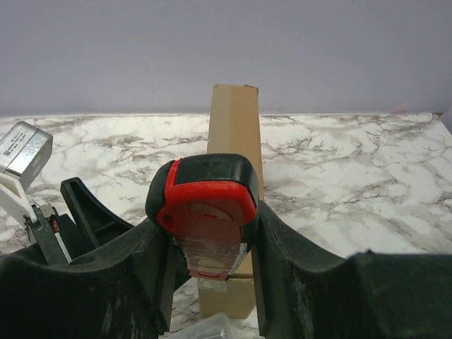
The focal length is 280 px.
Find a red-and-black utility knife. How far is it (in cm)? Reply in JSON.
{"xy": [203, 197], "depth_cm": 8.6}
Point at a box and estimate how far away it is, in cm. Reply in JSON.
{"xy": [223, 293], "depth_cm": 28.3}
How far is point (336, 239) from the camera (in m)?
0.445
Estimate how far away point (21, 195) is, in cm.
19.2
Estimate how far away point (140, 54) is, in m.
0.527
